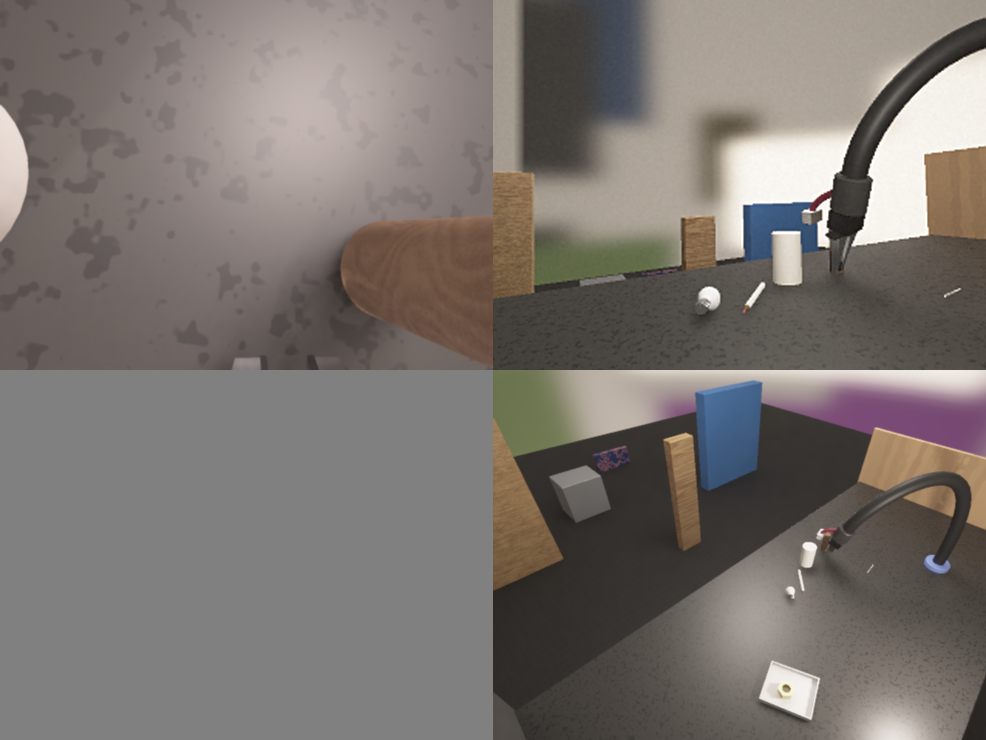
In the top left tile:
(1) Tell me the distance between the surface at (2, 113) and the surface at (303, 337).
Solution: 93 mm
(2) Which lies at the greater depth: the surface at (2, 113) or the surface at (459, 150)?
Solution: the surface at (459, 150)
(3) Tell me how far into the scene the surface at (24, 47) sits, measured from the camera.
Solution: 97 mm
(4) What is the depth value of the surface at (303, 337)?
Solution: 101 mm
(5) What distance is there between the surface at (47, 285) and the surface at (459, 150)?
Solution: 120 mm
